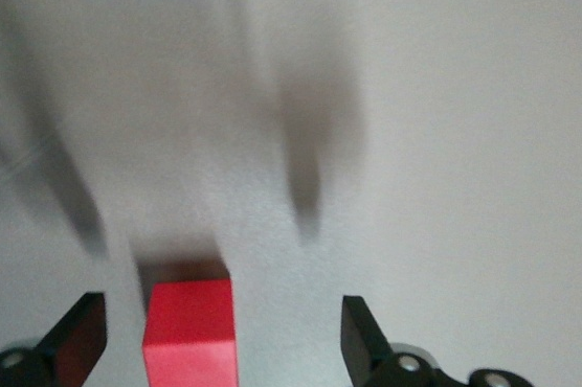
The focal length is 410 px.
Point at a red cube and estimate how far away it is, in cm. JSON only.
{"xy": [189, 354], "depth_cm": 14.3}
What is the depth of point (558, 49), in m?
0.15
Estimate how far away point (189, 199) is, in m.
0.16
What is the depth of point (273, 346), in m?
0.20
